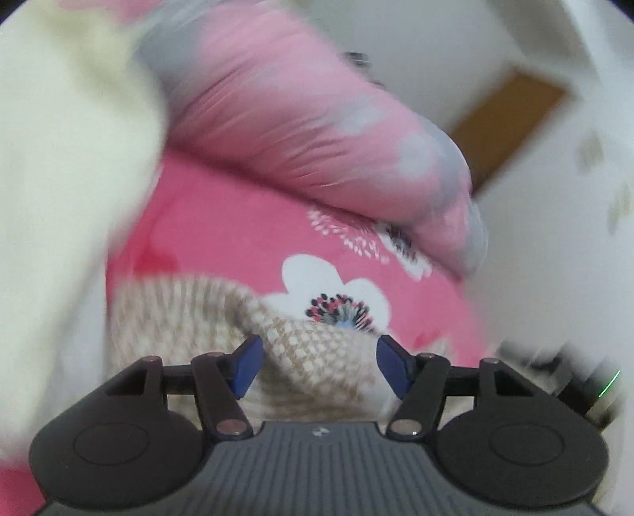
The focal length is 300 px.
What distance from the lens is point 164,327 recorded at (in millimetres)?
173

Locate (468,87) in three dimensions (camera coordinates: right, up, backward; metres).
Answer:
(1.394, 1.671, -2.104)

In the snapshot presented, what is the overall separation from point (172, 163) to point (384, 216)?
44.7cm

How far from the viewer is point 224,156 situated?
1.298ft

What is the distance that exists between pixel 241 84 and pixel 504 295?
5.415ft

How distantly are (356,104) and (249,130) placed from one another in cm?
17.9

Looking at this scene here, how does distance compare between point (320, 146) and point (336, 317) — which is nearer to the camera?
point (336, 317)

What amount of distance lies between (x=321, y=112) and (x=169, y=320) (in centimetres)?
34.1

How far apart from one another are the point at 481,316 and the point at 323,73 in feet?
5.183

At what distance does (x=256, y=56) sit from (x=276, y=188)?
208mm

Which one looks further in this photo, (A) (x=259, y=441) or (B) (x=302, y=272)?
(B) (x=302, y=272)

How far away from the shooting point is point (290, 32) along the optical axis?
1.066ft

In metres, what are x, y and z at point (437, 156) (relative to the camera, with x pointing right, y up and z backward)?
(0.255, 0.238, -0.565)

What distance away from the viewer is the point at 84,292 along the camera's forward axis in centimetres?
14.5

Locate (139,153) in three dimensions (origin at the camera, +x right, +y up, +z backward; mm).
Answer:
(-162, 105, -220)

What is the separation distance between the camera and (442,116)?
7.664 ft

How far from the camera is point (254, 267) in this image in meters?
0.314

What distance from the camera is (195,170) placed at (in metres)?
0.344

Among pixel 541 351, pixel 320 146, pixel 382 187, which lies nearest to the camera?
pixel 320 146

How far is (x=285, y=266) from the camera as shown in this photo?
35.0cm

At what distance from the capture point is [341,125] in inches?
16.15

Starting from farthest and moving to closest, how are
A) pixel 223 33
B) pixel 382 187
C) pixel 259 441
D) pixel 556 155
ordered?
pixel 556 155 > pixel 382 187 > pixel 223 33 > pixel 259 441

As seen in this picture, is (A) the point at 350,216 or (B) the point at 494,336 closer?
(A) the point at 350,216
